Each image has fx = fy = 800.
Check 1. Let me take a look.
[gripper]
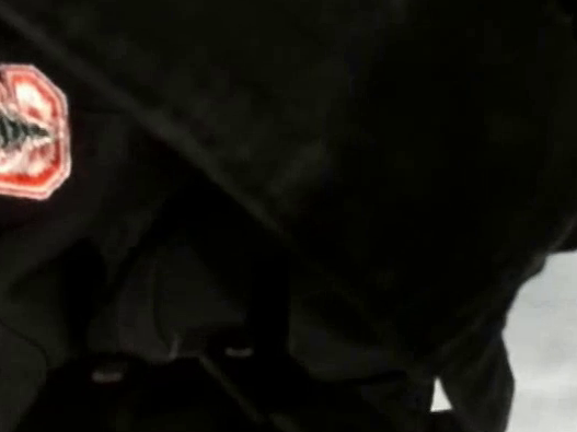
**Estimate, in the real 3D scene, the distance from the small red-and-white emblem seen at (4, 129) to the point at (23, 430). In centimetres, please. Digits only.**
13.2

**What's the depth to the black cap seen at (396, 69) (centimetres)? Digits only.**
12.1

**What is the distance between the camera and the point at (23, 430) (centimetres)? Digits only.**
10.3

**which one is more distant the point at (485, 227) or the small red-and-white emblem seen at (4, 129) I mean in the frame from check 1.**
small red-and-white emblem seen at (4, 129)

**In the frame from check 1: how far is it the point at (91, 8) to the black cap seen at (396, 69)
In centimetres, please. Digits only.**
4.6

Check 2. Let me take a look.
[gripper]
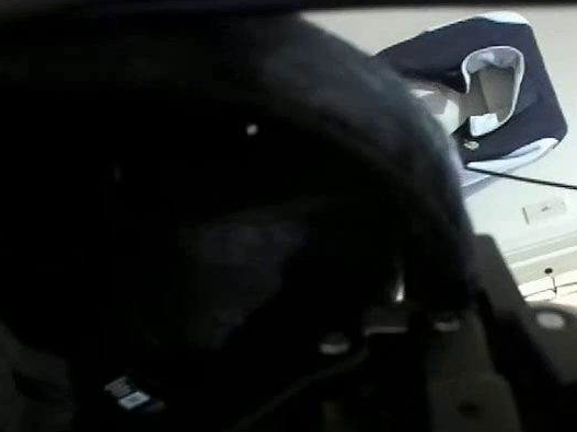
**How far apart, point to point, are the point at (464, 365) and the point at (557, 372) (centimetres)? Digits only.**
1.4

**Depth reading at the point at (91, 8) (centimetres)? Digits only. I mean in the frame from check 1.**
11.6

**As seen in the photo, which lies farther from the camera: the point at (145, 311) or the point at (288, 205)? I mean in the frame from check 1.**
point at (145, 311)

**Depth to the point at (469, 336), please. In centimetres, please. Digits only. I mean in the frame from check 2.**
12.6

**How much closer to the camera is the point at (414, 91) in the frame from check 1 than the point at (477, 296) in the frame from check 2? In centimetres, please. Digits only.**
2.5

